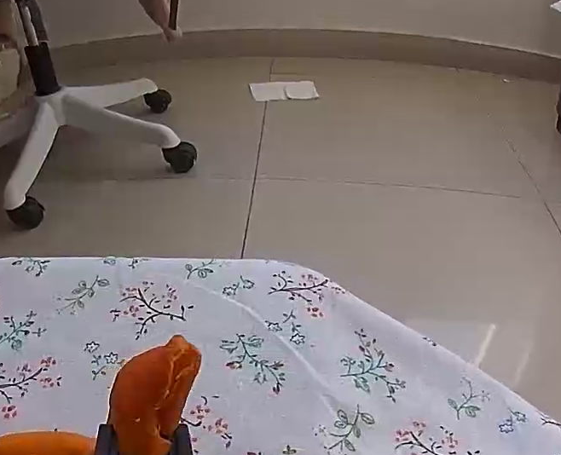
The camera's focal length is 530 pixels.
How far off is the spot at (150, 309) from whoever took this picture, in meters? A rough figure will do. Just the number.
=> 0.35
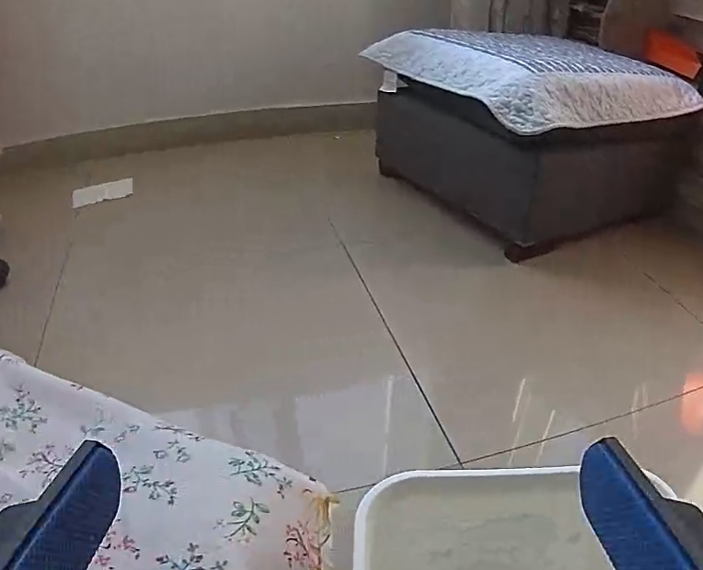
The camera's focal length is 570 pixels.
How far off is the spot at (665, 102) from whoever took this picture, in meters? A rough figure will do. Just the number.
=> 1.01
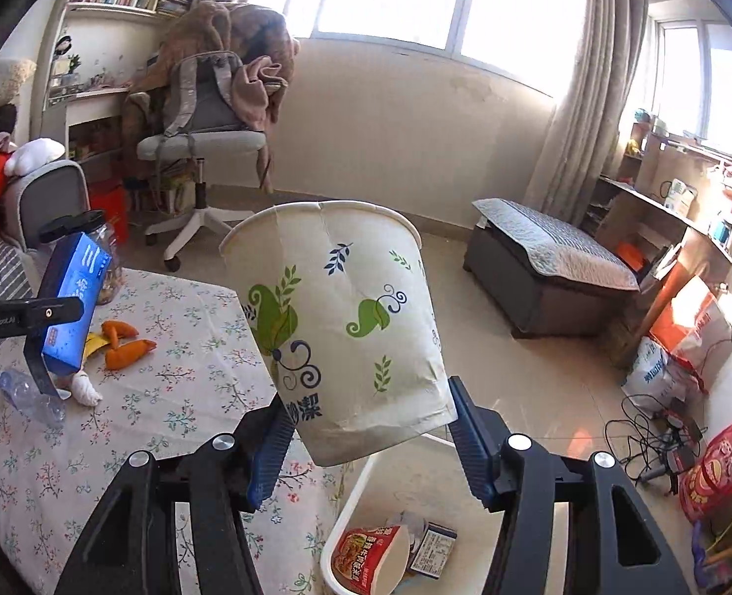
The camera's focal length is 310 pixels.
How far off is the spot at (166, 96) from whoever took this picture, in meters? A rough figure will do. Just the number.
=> 0.83
